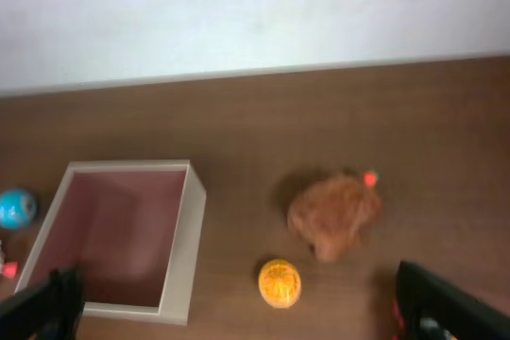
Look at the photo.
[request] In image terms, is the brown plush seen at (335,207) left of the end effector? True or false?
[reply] false
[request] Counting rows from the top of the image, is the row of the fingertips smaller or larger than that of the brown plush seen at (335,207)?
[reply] larger
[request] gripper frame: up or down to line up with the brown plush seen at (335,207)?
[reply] down
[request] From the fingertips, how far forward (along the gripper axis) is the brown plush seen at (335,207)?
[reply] ~23.9 centimeters
